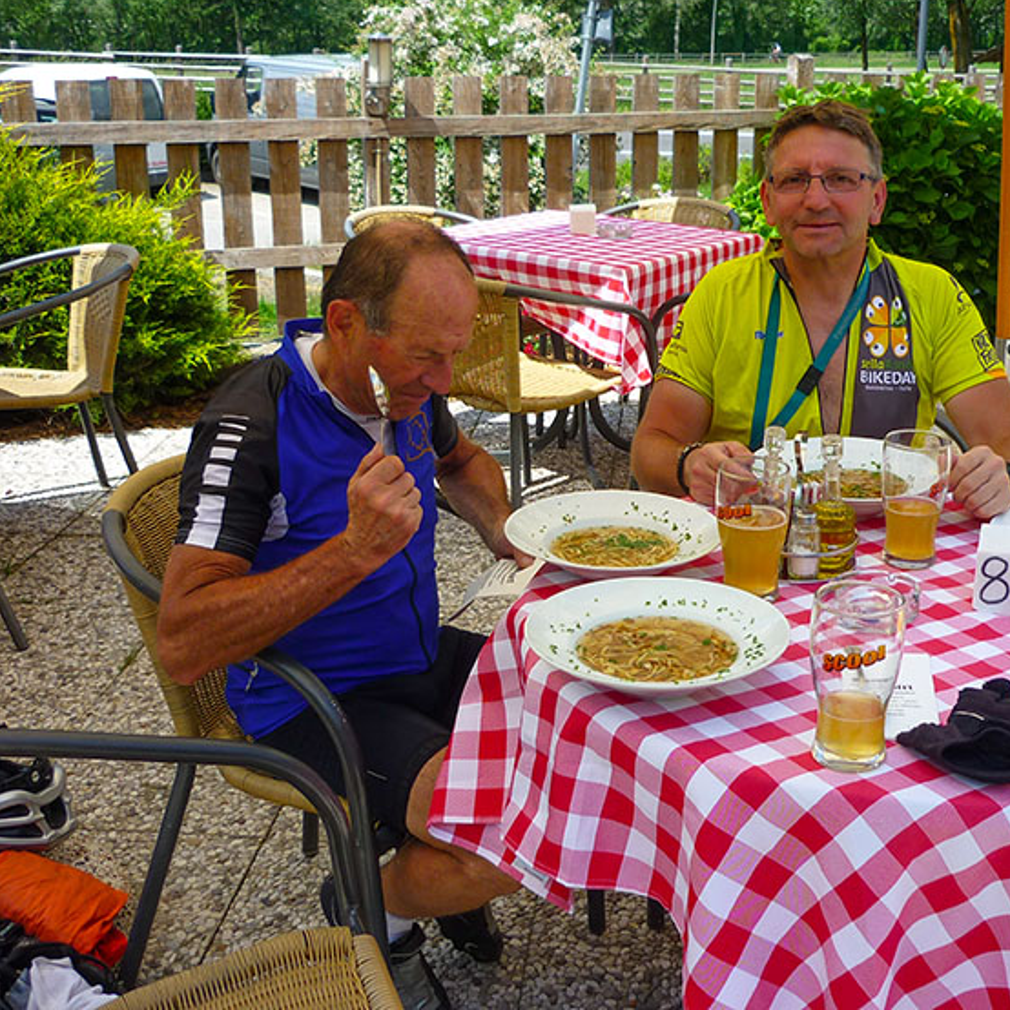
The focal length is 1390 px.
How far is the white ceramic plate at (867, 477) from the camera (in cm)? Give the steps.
Edge pixels: (797, 459), (954, 448)
Real span ≈ 22.1 cm
Apparent span = √((954 − 797)² + (459 − 448)²) = 157 px
Depth = focal length × real span / apparent span = 1390 × 22.1 / 157 = 195.7 cm
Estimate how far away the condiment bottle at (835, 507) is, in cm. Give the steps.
Edge pixels: (832, 435), (839, 575)
Real span ≈ 17.0 cm
Apparent span = √((839 − 832)² + (575 − 435)²) = 140 px
Depth = focal length × real span / apparent span = 1390 × 17.0 / 140 = 168.8 cm
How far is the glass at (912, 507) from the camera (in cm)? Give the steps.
Edge pixels: (916, 430), (916, 569)
Real span ≈ 17.0 cm
Apparent span = 569 − 430 = 139 px
Depth = focal length × real span / apparent span = 1390 × 17.0 / 139 = 170.0 cm
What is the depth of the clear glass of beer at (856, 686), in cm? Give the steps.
Edge pixels: (863, 578), (843, 771)
Real span ≈ 17.6 cm
Apparent span = √((863 − 843)² + (771 − 578)²) = 194 px
Depth = focal length × real span / apparent span = 1390 × 17.6 / 194 = 126.1 cm
